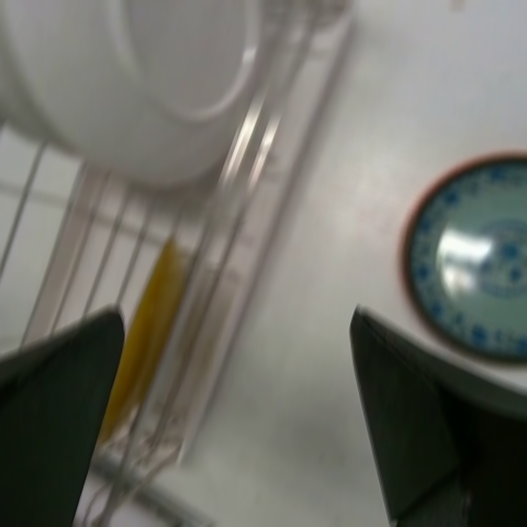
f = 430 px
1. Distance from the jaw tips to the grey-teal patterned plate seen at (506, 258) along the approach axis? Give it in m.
Roughly 0.123 metres
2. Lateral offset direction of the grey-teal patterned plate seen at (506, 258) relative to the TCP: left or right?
Right
